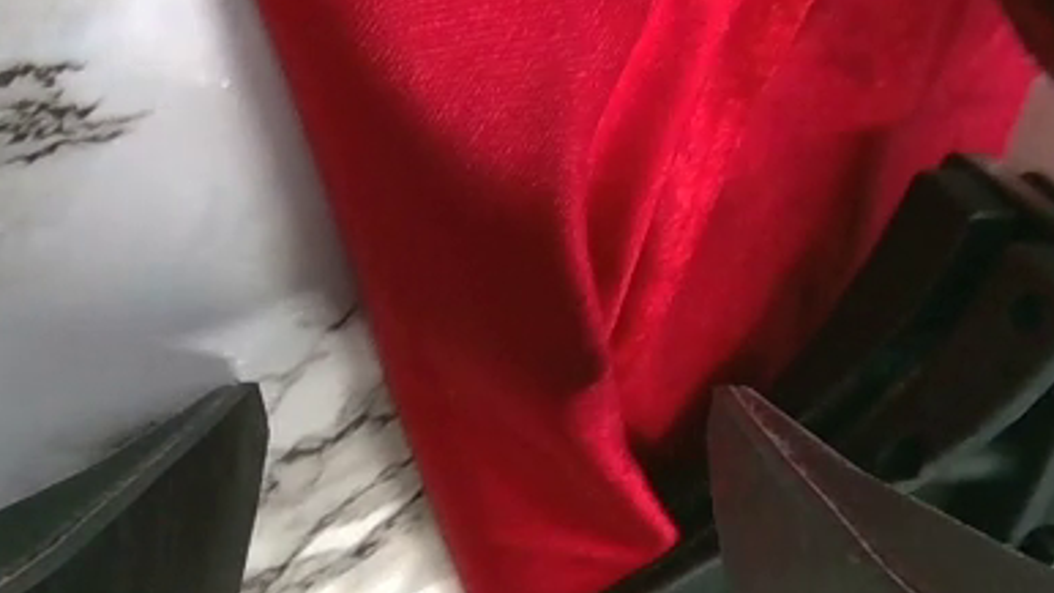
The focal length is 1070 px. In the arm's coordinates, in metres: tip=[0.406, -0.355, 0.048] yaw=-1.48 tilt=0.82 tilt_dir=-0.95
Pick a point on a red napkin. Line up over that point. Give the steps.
Red napkin: pixel (634, 23)
Going straight down, the gripper lands at: (406, 359)
Offset right in the image ≈ 0.026 m
Offset up in the image ≈ 0.050 m
Image right, in the arm's axes = (cos(yaw), sin(yaw)) = (cos(-1.48), sin(-1.48)) = (0.091, -0.996)
Image up, in the arm's axes = (-sin(yaw), cos(yaw)) = (0.996, 0.091)
Move = offset right * image right + offset up * image up = 0.026 * (0.091, -0.996) + 0.050 * (0.996, 0.091) = (0.052, -0.021) m
Goal = tip + move = (0.406, -0.355) + (0.052, -0.021) = (0.458, -0.376) m
Length of the move = sqrt(0.052^2 + (-0.021)^2) = 0.056 m
Lined up to begin with (within 0.02 m)? 0.056 >= 0.02, so no
